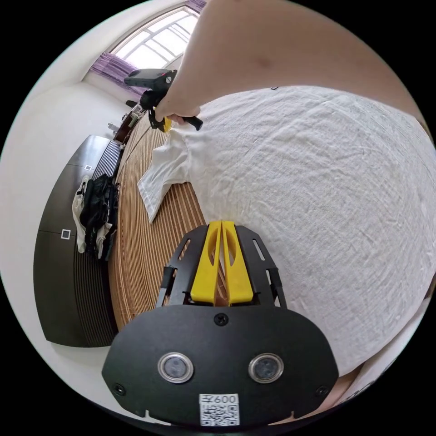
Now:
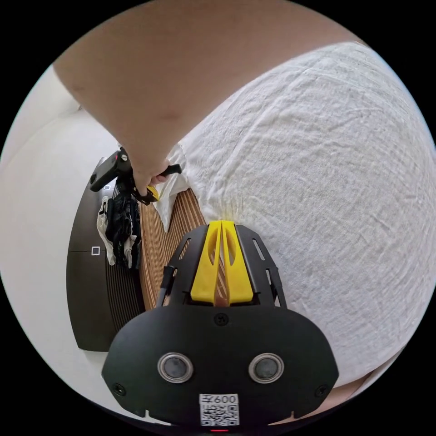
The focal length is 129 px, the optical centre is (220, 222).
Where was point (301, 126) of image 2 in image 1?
[313, 149]
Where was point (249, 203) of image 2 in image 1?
[256, 207]
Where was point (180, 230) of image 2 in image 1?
[170, 224]
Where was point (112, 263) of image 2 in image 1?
[82, 250]
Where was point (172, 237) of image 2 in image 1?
[157, 229]
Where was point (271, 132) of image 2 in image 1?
[286, 148]
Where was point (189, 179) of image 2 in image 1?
[189, 173]
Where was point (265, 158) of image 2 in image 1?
[278, 169]
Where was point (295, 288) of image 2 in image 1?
[295, 288]
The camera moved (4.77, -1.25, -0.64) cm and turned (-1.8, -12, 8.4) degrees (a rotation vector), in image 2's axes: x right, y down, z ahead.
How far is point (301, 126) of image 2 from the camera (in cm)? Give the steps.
In image 1: (313, 149)
Lens distortion: too large to triangulate
Depth by eye ≈ 11.8 cm
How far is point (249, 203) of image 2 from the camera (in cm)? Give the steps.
In image 1: (256, 207)
Lens distortion: small
With the camera's turn undone = (256, 207) rotated by (1.8, 12, -8.4) degrees = (284, 194)
Shift in x = 284 − 249 = 35 px
Pixels from centre = 284 − 220 = 64 px
Depth = (focal length × move right − pixels from centre × move ahead) / shift = (129 × 4.77 − 64 × (-0.64)) / 35 = (615.33 − (-40.96)) / 35 = 656.29 / 35 = 18.8 cm
